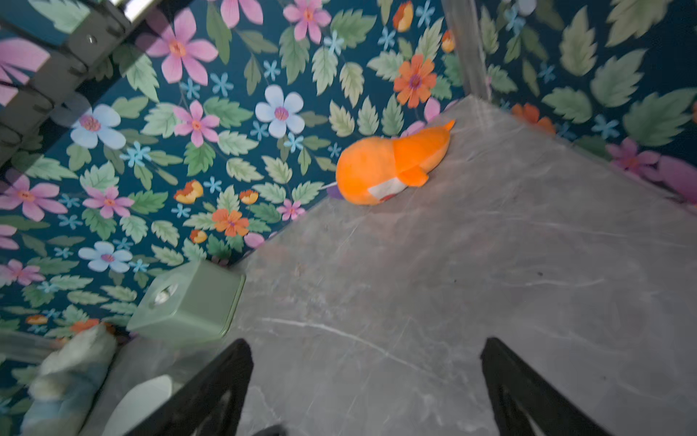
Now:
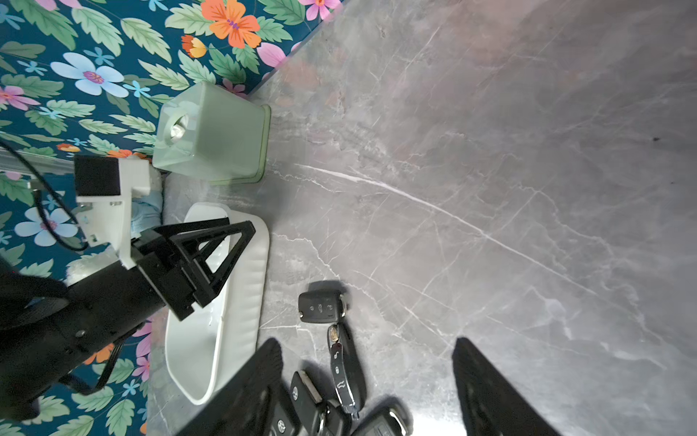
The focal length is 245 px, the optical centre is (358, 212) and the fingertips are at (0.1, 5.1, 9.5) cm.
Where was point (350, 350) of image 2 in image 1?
out of view
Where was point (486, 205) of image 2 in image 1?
[385, 331]
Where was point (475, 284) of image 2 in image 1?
[382, 396]
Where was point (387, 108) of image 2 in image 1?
[327, 271]
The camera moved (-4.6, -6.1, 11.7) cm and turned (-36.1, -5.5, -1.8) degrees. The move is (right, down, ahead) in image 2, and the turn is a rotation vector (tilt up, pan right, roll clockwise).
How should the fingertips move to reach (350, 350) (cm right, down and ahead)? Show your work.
Same point in image 1: out of view, so can't triangulate
Estimated depth ≈ 26.0 cm
Right of the camera ≈ -0.9 cm
Down from the camera ≈ 13.6 cm
Offset = (right, down, depth) - fingertips = (-0.9, 13.6, 26.0) - (0.1, 5.1, 9.5) = (-1.0, 8.5, 16.5) cm
Between the fingers? no
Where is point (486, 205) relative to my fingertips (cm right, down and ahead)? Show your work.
Same point in image 1: (385, 331)
Lens distortion: small
With the camera's turn undone = (385, 331) rotated by (36.1, 5.5, 1.8) degrees = (405, 169)
Disparity in x = 405 - 486 = -81 px
Pixels from centre = 405 - 358 = 47 px
Depth = (focal length * move right - pixels from centre * move ahead) / disparity = (245 * (-4.6) - 47 * 11.7) / (-81) = (-1127 - 549.9) / (-81) = -1676.9 / (-81) = 20.7 cm
Right of the camera = (x - centre x) * depth / focal length = (486 - 358) * 20.7 / 245 = 10.8 cm
Down from the camera = (y - centre y) * depth / focal length = (205 - 212) * 20.7 / 245 = -0.6 cm
Offset = (right, down, depth) - fingertips = (10.8, -0.6, 20.7) - (0.1, 5.1, 9.5) = (10.7, -5.7, 11.2) cm
Between the fingers? no
